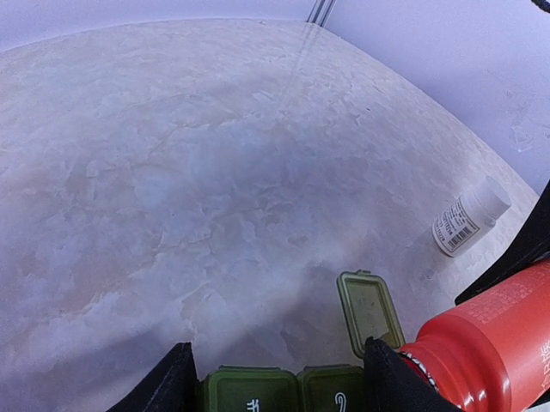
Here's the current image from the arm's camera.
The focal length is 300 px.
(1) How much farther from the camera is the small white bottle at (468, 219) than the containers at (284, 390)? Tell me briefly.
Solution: Estimated 0.094 meters.
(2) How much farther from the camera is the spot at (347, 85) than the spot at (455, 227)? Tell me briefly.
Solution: Estimated 0.164 meters.
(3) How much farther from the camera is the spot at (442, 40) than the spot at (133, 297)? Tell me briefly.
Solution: Estimated 0.381 meters.
